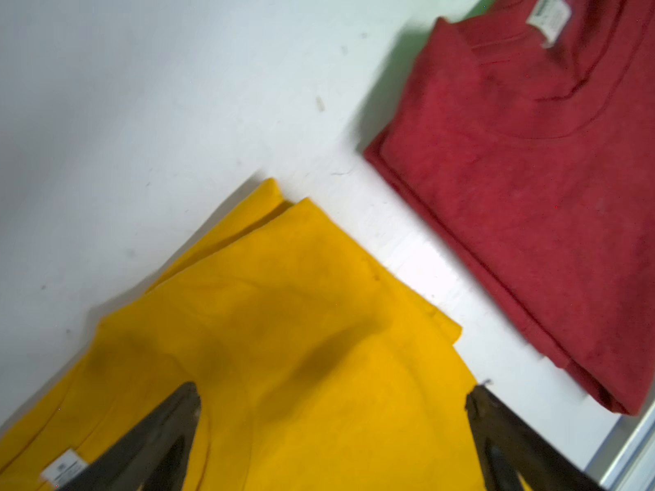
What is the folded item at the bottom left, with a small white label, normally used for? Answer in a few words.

Wearing as clothing

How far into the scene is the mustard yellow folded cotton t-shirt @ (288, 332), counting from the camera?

About 137 mm

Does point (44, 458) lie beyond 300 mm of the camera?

No

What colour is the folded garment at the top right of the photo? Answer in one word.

Red

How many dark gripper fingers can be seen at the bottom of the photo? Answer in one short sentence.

There are two dark gripper fingers.

